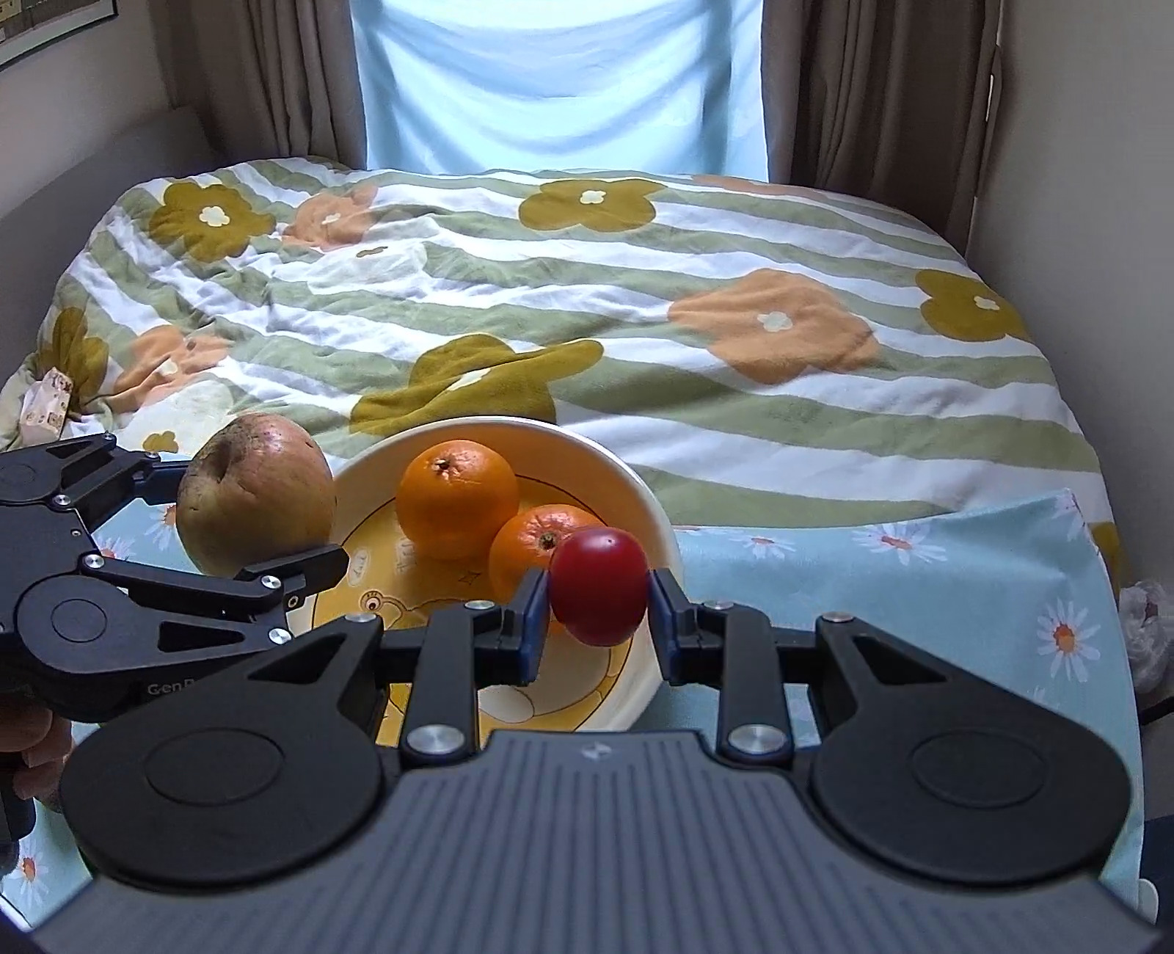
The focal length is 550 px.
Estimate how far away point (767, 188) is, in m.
1.036
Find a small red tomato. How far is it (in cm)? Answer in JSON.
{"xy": [599, 587], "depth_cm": 13.3}
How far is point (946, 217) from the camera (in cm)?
106.6
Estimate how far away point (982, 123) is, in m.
0.836
